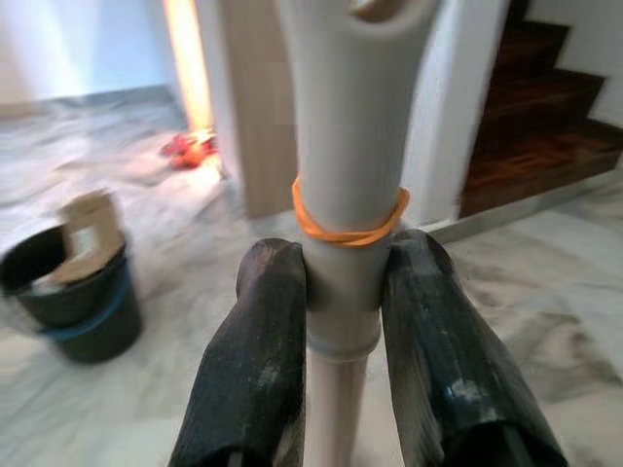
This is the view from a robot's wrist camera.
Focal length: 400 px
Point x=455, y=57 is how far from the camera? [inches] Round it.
Looks like 39 in.
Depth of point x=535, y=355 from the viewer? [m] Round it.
I'd estimate 0.98 m.
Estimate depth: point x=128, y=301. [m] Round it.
Approximately 0.98 m.
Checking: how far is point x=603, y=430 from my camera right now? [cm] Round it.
The camera is 84 cm from point x=603, y=430.
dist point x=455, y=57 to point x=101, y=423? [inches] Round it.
Roughly 47 in.
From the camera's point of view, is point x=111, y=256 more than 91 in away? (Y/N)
N
